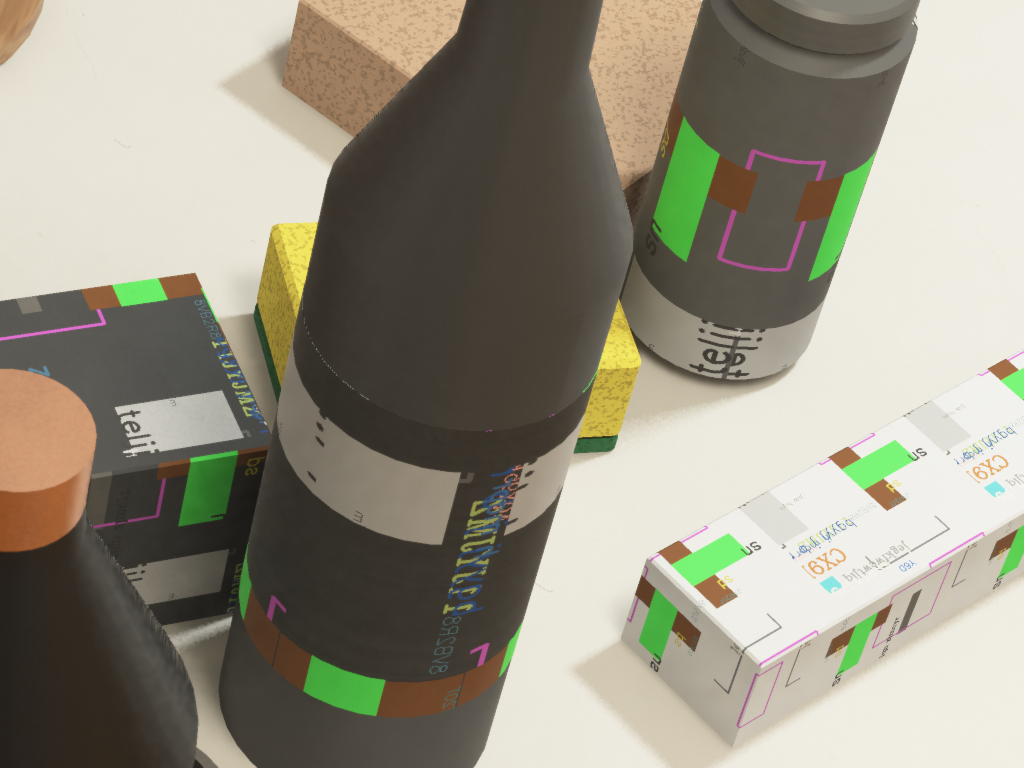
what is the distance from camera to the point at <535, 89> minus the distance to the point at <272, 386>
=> -257 millimetres
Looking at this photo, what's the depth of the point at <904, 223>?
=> 1260 millimetres
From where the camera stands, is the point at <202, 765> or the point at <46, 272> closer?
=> The point at <202, 765>
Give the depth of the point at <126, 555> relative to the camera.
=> 1051 millimetres
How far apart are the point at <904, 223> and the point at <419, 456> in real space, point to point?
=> 349 millimetres
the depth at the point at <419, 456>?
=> 952 millimetres
